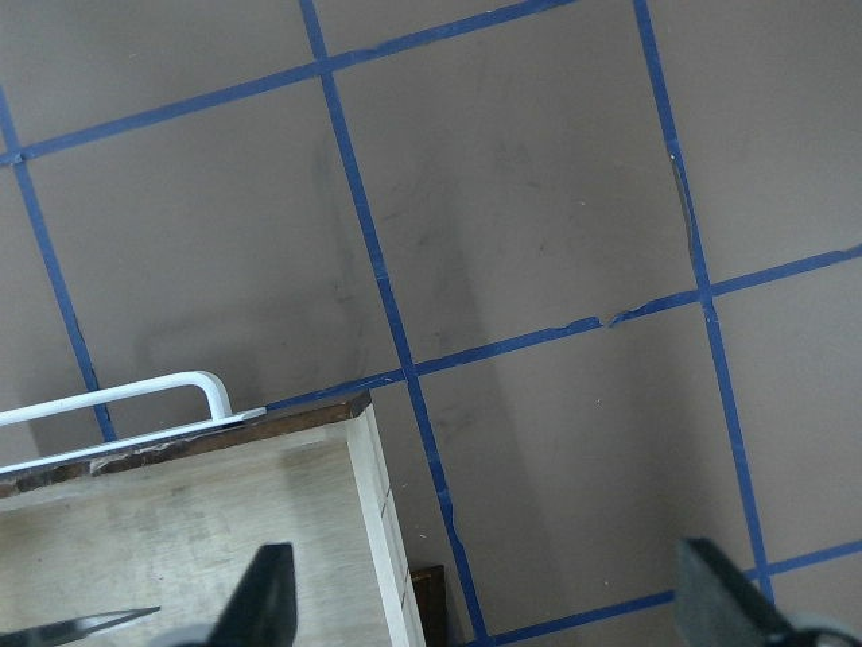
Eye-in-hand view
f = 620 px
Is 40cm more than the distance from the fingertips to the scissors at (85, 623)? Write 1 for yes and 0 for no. 1
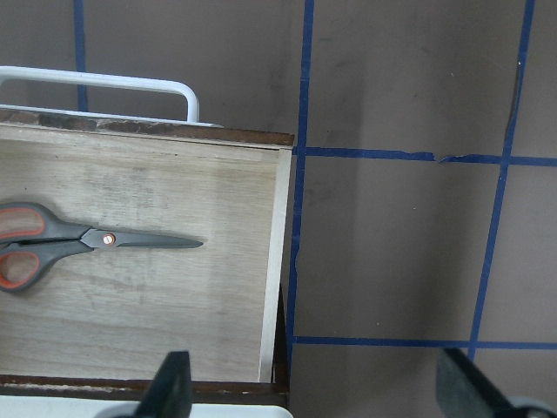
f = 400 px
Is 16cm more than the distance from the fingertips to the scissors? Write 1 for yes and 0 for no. 0
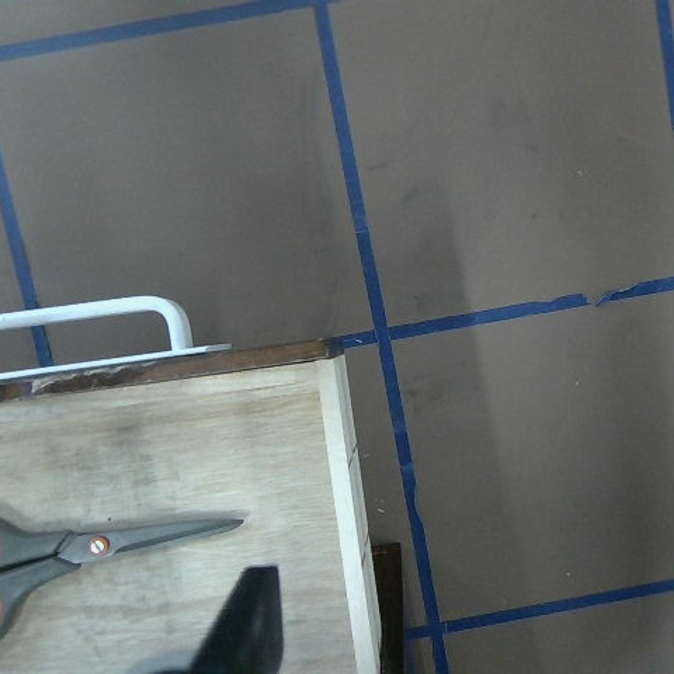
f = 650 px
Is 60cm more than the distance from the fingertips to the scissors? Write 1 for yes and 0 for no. 1
